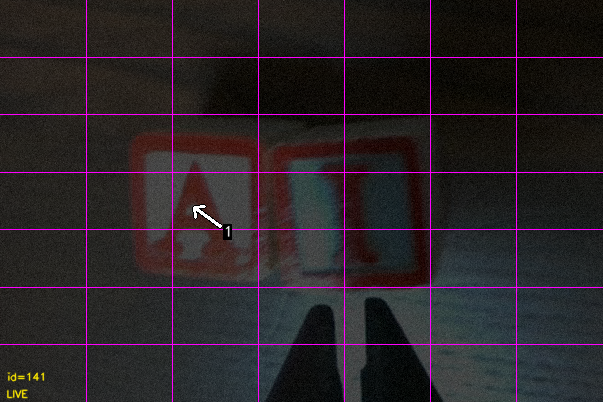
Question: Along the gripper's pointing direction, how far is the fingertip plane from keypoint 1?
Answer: 1.2 inches

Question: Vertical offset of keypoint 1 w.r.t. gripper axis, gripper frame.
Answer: up: 0.4 inches

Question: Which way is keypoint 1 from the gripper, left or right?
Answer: left

